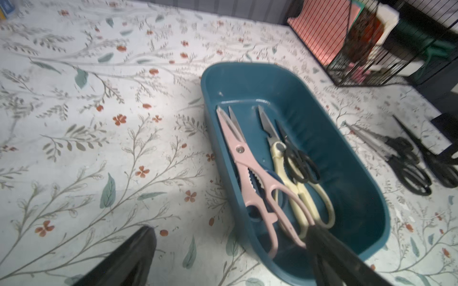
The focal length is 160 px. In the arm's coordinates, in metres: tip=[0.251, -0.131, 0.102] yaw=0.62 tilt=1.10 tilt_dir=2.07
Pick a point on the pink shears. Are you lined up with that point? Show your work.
Pink shears: pixel (239, 148)
Going straight down, the gripper lands at: (209, 246)
Error right in the image ≈ 0.032 m
Error up in the image ≈ 0.105 m
Image right, in the arm's axes = (cos(yaw), sin(yaw)) = (cos(0.62), sin(0.62)) = (0.814, 0.581)
Image up, in the arm's axes = (-sin(yaw), cos(yaw)) = (-0.581, 0.814)
Move = error right × image right + error up × image up = 0.032 × (0.814, 0.581) + 0.105 × (-0.581, 0.814) = (-0.035, 0.104) m
New position = tip + move = (0.251, -0.131) + (-0.035, 0.104) = (0.216, -0.027) m
Distance to move = √((-0.035)² + 0.104²) = 0.110 m
Lined up (within 0.02 m)? 0.110 ≥ 0.02, so no
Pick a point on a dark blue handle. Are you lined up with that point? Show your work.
Dark blue handle: pixel (279, 179)
Going straight down, the gripper lands at: (209, 246)
Error right in the image ≈ 0.084 m
Error up in the image ≈ 0.069 m
Image right, in the arm's axes = (cos(yaw), sin(yaw)) = (cos(0.62), sin(0.62)) = (0.814, 0.581)
Image up, in the arm's axes = (-sin(yaw), cos(yaw)) = (-0.581, 0.814)
Move = error right × image right + error up × image up = 0.084 × (0.814, 0.581) + 0.069 × (-0.581, 0.814) = (0.028, 0.105) m
New position = tip + move = (0.251, -0.131) + (0.028, 0.105) = (0.279, -0.026) m
Distance to move = √(0.028² + 0.105²) = 0.109 m
Lined up (within 0.02 m)? 0.109 ≥ 0.02, so no
